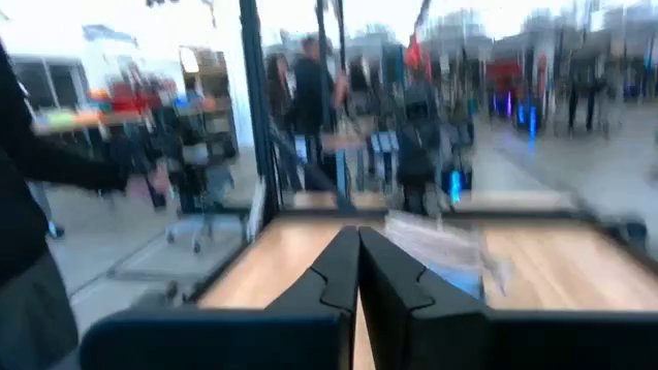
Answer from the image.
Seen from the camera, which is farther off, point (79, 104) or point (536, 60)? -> point (536, 60)
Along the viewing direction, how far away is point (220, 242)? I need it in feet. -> 8.9
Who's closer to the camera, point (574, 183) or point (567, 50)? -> point (574, 183)
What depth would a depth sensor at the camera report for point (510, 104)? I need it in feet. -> 15.9
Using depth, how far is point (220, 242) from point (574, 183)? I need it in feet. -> 11.5
